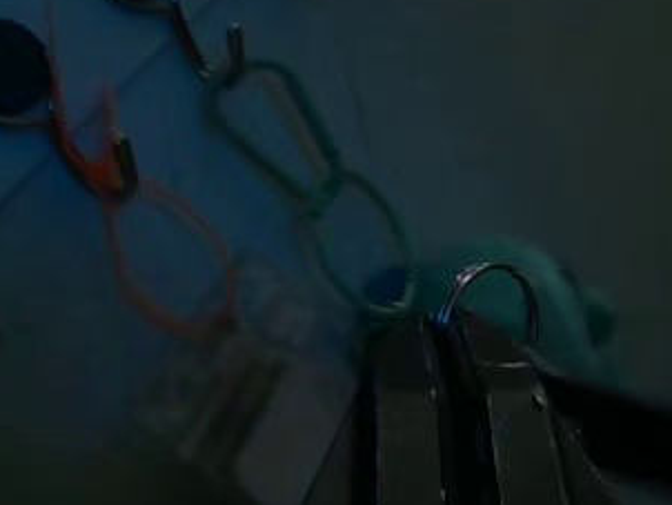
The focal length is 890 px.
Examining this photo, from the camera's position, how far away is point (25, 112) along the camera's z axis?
0.539 ft

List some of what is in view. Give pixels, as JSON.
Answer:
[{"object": "silver key ring", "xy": [488, 296]}]

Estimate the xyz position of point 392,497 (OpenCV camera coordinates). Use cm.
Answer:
(0.5, 2.1, 7.8)

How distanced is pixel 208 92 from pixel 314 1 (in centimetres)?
4.1

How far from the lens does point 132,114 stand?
0.18 m

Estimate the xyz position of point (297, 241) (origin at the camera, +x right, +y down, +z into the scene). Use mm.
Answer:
(-9, -3, 205)

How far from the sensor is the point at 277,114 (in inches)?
8.08

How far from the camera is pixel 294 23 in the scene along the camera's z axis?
0.692 ft

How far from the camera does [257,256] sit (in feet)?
0.65

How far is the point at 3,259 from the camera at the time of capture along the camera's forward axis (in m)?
0.16

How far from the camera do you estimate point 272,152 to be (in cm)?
20.4

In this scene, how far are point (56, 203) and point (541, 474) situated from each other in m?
0.12

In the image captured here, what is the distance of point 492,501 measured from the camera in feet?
0.25
